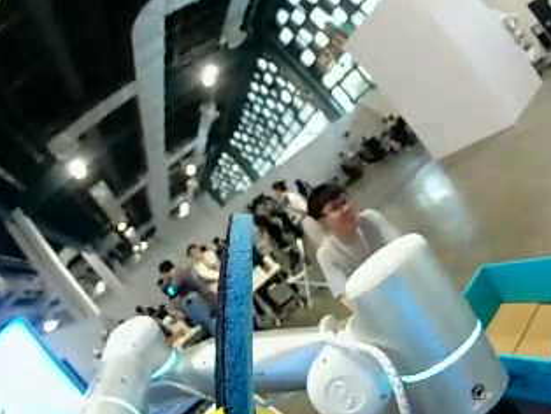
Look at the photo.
The point at x=76, y=346 — depth?
Looks like 5.1 meters.
i need the depth for the point at x=41, y=53
It's about 4.0 meters away.
Which one's nearer, the point at x=188, y=176 or the point at x=490, y=372?
The point at x=490, y=372, I think.
Depth to the point at x=427, y=14, please.
Looks like 4.6 meters.
how far away is the point at x=221, y=60 from the camera in this shot
7.2 meters from the camera.
Please report the distance between the lens and the point at x=536, y=234.
It's about 2.3 meters away.
